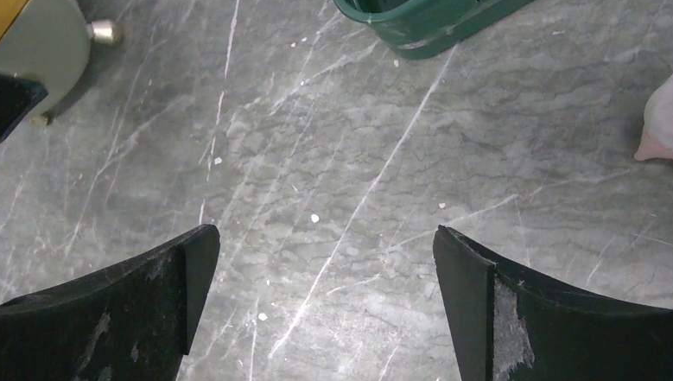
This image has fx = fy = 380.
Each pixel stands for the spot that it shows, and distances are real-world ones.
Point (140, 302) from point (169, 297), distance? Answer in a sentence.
It's about 16 mm.
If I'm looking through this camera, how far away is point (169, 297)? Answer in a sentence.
It's about 110 mm away.
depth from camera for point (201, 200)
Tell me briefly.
Somewhere near 346 mm.
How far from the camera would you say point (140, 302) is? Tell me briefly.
94 mm.
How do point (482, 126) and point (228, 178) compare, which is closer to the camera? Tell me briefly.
Closer: point (482, 126)
